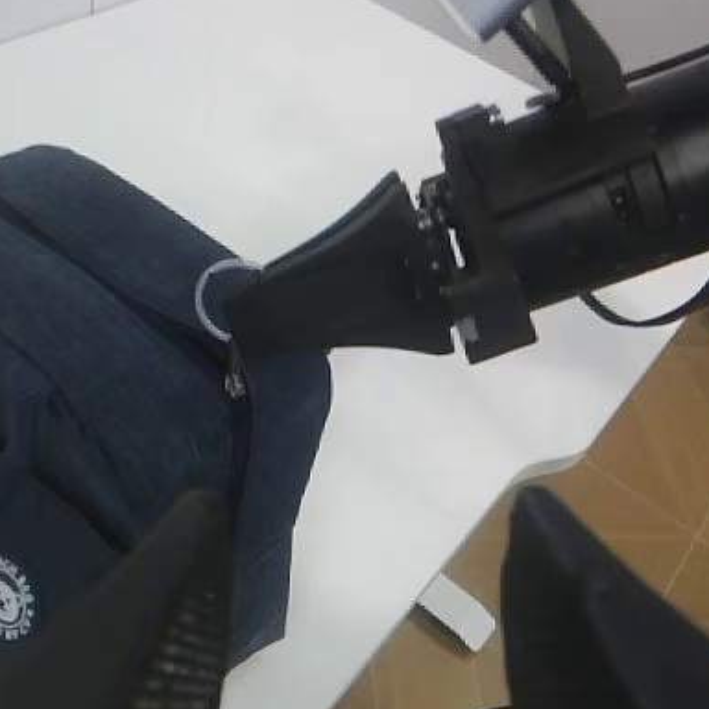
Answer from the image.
Query: Robot, is the white round logo @ (8,600) under 200 mm from your finger tips? Write 1 for yes and 0 for no.
Result: 0
